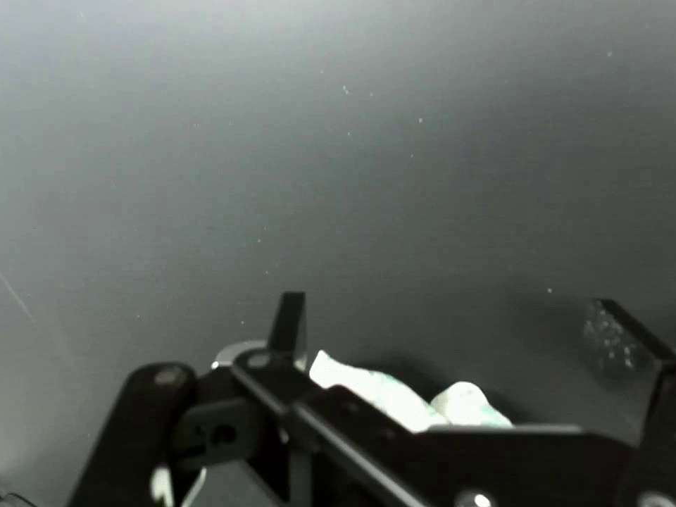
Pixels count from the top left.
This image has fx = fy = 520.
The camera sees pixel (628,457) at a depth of 8.5 centimeters.
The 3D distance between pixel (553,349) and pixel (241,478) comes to 24.2 centimeters.
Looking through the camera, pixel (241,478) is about 35.7 centimeters away.
